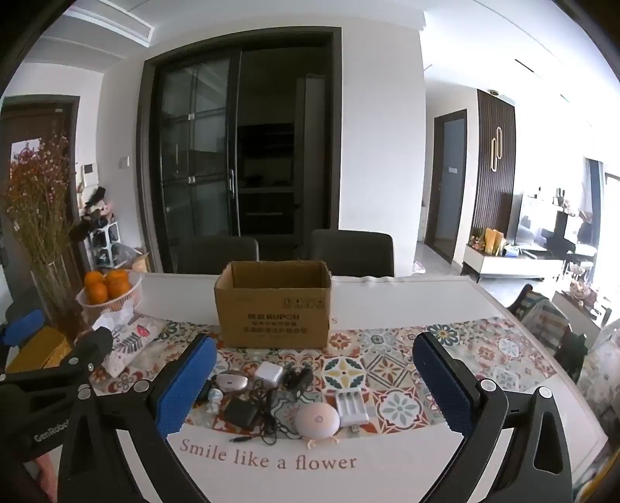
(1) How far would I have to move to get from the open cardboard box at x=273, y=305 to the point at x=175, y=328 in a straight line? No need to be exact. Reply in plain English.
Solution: Around 0.31 m.
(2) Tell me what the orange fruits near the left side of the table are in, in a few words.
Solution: A white basket
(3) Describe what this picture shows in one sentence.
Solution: A robot's grippers with blue pads reach over a white dining table holding a cardboard box, a basket of orange fruit and a cluster of small electronic items and cables on a patterned tile design, with a living space behind.
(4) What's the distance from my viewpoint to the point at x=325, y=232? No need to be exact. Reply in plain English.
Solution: Somewhere near 1.01 m.
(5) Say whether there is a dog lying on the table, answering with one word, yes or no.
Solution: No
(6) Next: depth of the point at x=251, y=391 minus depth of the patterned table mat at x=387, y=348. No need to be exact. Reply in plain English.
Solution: Roughly -0.12 m.
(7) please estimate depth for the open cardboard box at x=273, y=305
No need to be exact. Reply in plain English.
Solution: Roughly 0.45 m.
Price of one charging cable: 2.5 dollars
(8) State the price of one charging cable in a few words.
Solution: 2.5 dollars
